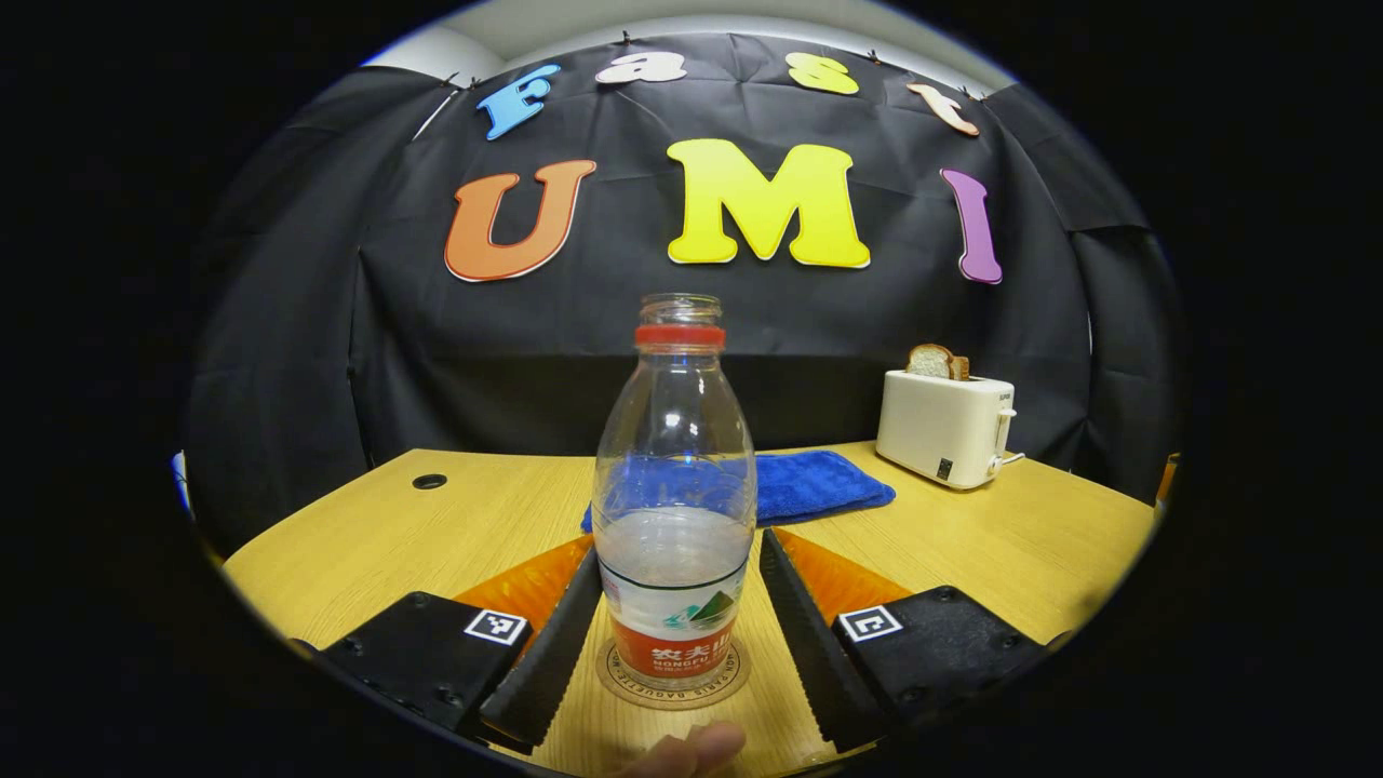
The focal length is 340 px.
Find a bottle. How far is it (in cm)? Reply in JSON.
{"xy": [674, 495], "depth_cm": 10.0}
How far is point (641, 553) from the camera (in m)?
0.099
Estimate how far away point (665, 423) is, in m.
0.103
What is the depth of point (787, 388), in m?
0.520
